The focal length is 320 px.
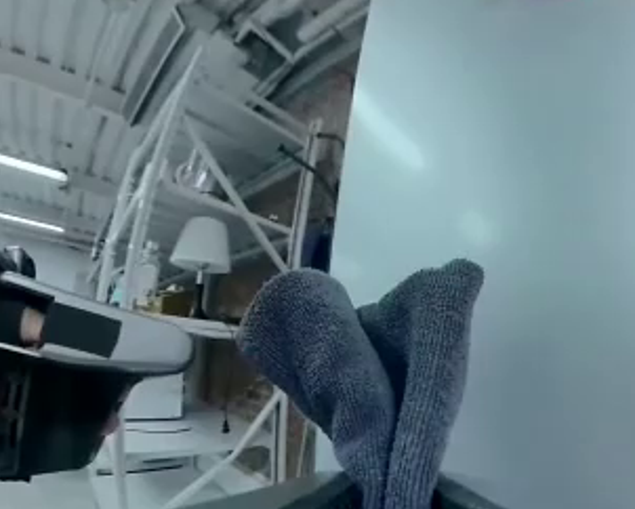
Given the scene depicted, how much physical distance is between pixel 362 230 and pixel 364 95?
0.170 m

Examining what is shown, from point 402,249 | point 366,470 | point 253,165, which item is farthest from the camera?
point 253,165

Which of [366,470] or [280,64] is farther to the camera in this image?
[280,64]

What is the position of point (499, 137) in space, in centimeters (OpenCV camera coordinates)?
(13.1, -9.3, 21.3)

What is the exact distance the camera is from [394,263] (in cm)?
25.0

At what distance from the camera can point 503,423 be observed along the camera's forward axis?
151mm

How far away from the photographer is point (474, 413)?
16.7 centimetres

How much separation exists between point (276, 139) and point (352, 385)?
4.778 ft

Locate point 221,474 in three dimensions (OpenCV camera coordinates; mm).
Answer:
(-547, 1094, 1420)

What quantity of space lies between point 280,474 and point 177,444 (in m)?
0.395

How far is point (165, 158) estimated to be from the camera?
100.0cm

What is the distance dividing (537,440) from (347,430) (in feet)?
0.441

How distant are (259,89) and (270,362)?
2.171 meters

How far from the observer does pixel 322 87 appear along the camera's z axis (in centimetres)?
173.7

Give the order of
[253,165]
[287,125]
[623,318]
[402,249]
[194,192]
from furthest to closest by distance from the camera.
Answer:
[253,165] → [287,125] → [194,192] → [402,249] → [623,318]

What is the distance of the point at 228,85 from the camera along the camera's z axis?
203.3cm

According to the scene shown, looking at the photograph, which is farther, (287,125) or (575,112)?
(287,125)

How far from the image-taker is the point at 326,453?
0.803 feet

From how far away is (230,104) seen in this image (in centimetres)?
123.7

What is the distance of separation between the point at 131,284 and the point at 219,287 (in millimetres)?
1107

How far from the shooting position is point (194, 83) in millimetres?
1136

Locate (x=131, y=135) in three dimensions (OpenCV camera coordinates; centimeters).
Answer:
(-191.2, -124.1, 318.1)
